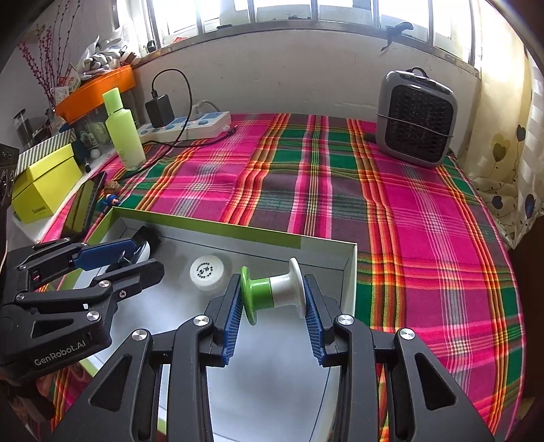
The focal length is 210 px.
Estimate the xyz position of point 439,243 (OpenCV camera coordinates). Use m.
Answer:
(0.169, 0.016, 0.158)

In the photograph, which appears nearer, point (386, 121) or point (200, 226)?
point (200, 226)

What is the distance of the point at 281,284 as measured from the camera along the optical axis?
102mm

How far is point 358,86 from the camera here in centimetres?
36.2

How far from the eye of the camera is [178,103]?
18.49 inches

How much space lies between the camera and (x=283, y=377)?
0.352 feet

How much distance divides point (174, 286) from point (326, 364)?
136mm

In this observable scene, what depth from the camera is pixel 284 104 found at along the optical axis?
44.1 cm

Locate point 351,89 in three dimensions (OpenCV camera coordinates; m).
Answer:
(0.185, -0.313, 0.373)

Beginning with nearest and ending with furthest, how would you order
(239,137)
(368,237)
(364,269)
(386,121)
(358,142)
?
(364,269)
(368,237)
(386,121)
(358,142)
(239,137)

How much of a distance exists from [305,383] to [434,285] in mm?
131

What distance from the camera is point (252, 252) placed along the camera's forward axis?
0.542 ft

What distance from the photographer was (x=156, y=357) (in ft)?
0.200

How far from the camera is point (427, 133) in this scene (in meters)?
0.201

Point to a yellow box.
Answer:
[44, 187]

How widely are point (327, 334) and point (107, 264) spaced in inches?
6.48

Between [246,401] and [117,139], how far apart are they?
384mm

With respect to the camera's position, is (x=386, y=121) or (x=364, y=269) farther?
(x=386, y=121)
